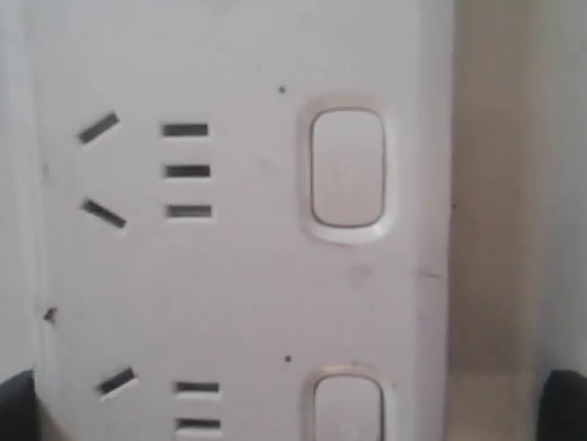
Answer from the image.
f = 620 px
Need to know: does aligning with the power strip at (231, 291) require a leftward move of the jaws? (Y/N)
Y.

